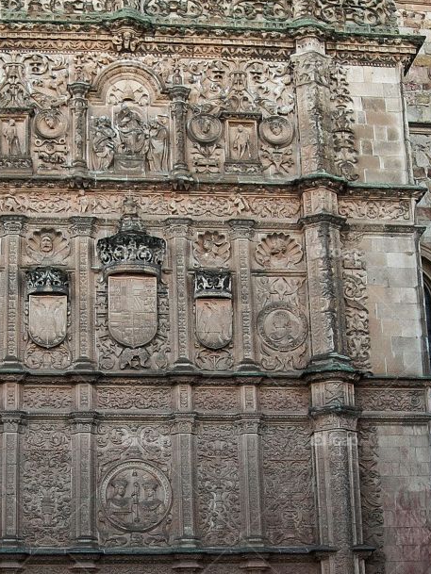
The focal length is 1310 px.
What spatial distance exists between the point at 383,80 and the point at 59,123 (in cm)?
596

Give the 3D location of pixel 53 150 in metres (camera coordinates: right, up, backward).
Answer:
(-2.79, 2.34, -22.53)

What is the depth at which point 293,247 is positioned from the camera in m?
22.5

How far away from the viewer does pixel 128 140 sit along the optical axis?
2283 cm

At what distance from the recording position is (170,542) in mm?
20333

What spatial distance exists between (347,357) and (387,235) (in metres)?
2.62

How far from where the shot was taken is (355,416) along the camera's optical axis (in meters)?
21.2

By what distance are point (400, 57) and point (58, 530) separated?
10678mm

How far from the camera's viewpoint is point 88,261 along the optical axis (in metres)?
21.6

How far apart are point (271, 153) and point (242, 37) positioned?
88.8 inches

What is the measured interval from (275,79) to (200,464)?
726 centimetres

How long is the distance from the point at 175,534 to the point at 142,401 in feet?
7.36

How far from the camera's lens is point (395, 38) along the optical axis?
24191mm

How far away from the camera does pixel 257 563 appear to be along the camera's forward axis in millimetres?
20293

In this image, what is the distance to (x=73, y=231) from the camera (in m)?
21.9

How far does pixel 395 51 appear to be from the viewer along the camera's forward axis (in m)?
24.3

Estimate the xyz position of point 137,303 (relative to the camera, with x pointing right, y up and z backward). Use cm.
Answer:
(-129, -28, -2155)

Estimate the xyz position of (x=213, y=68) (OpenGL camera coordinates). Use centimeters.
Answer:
(-5, 388, -2368)
